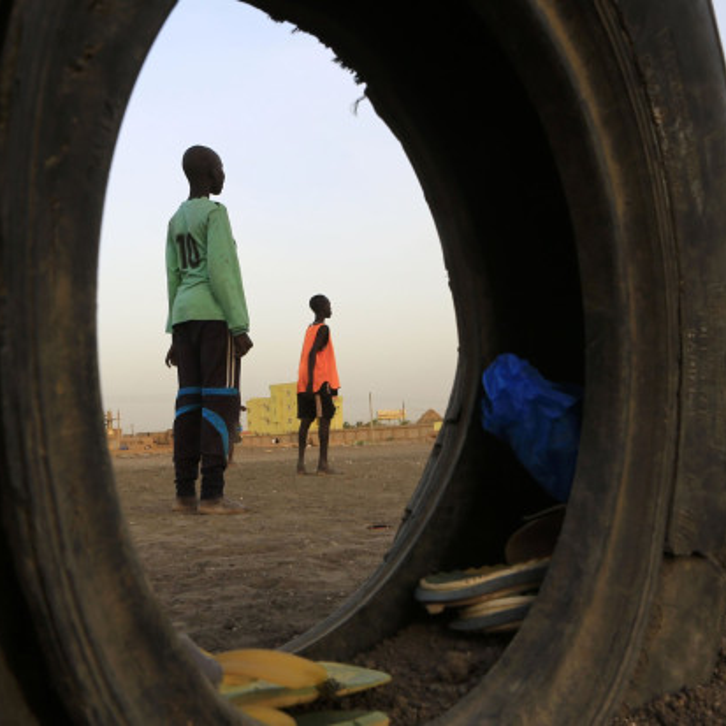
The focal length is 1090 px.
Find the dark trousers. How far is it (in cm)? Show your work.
Location: (204, 405)
Edges: (203, 498), (206, 320)
Size in pixels = √((206 - 203)² + (498 - 320)²) = 178 px
Physical size ≈ 70.4 cm
Depth = focal length · physical size / size in pixels = 1090 · 70.4 / 178 = 431.1 cm
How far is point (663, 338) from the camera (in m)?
1.717
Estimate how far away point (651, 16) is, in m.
1.719
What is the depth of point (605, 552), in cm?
168.0
